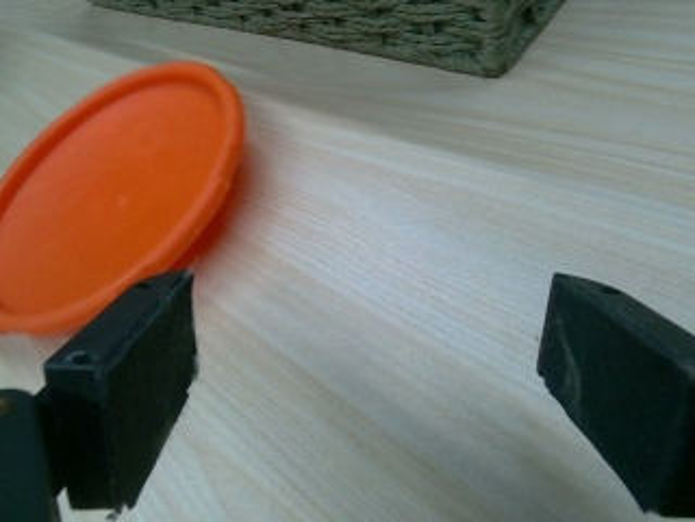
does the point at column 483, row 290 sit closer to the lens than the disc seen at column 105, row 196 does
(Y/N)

Y

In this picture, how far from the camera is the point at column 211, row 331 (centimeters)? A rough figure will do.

~17cm

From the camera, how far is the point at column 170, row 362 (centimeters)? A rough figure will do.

~8cm

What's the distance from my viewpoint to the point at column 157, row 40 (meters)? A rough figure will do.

~0.31m

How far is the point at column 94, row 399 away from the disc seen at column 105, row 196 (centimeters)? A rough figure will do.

~19cm

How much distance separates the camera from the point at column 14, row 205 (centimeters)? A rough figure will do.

~24cm

